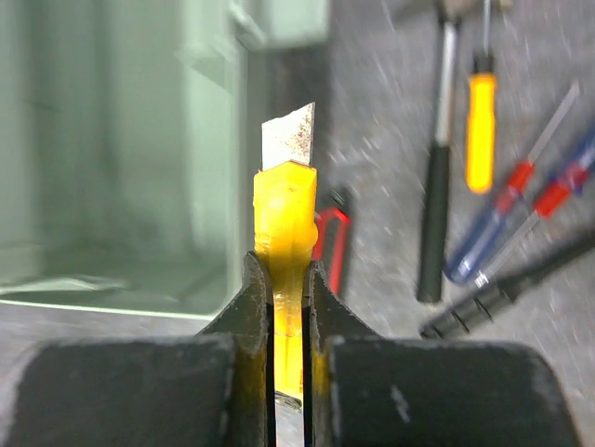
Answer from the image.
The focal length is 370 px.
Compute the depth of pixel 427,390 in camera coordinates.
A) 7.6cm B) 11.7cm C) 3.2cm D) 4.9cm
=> C
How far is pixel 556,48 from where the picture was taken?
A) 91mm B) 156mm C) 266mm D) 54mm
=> C
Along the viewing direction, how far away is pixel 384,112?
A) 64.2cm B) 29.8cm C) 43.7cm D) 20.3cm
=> B
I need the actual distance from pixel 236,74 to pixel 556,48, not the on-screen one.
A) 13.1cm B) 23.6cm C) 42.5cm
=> B
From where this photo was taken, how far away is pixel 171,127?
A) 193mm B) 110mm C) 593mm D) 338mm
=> D
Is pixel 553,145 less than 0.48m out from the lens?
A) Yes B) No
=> A
